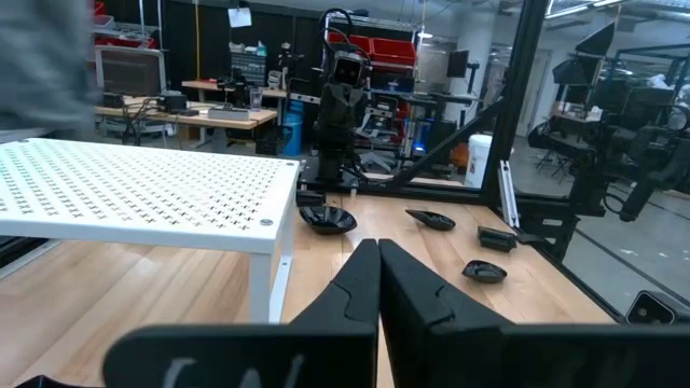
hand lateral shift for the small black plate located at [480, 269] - 17 cm to the right.
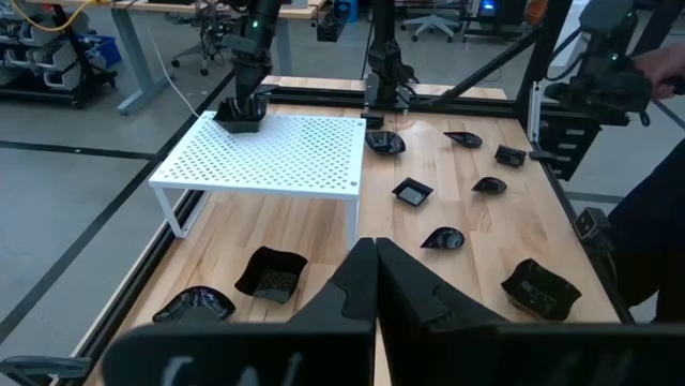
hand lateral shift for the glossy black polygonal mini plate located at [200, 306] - 21 cm to the left.
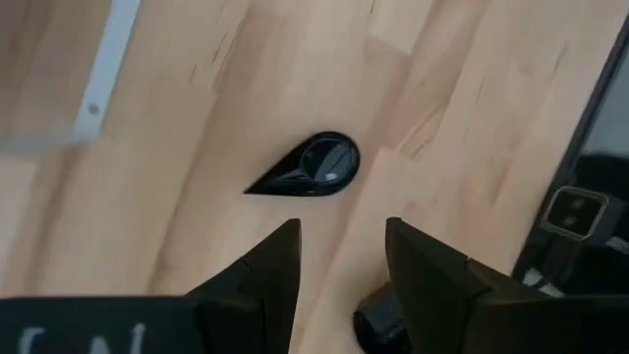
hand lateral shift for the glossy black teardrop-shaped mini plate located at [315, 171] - 1 cm to the left.
